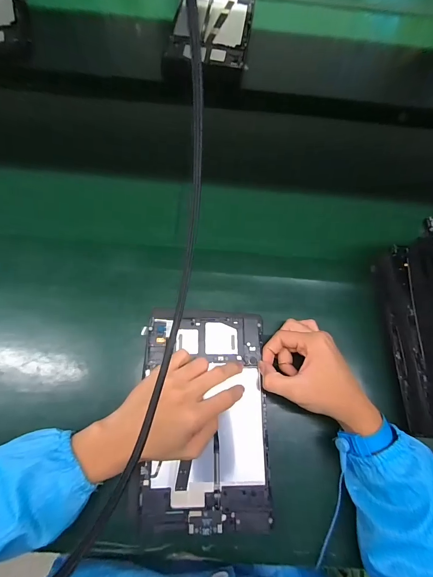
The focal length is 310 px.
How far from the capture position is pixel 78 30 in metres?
0.785

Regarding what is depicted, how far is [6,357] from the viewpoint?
413mm

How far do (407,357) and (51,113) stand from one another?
1026 mm

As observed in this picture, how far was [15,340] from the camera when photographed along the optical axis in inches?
16.66

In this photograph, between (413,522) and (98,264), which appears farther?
(98,264)

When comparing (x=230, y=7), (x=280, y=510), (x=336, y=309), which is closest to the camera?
(x=280, y=510)

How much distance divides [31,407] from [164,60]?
2.104 feet

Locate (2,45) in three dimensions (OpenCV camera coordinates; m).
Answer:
(-0.415, -0.471, 0.596)

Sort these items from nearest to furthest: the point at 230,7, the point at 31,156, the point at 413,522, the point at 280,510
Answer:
the point at 413,522 < the point at 280,510 < the point at 230,7 < the point at 31,156

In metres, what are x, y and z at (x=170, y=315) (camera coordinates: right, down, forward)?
(-0.064, 0.038, 0.422)

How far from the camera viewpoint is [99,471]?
0.317 metres

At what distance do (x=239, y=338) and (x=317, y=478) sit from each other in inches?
8.07

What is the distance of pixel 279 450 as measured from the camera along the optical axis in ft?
1.308

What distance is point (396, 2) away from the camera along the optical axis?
0.780 metres

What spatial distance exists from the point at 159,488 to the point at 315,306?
317 millimetres

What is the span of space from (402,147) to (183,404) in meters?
0.631

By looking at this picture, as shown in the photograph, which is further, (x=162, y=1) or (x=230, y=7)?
(x=162, y=1)

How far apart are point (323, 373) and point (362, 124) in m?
0.519

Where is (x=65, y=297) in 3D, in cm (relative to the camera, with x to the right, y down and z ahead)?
(-22.1, 1.3, 45.0)

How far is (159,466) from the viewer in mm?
359

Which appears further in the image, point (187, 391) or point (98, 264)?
point (98, 264)

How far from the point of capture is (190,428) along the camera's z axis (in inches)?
12.73

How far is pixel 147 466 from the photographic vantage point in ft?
1.171
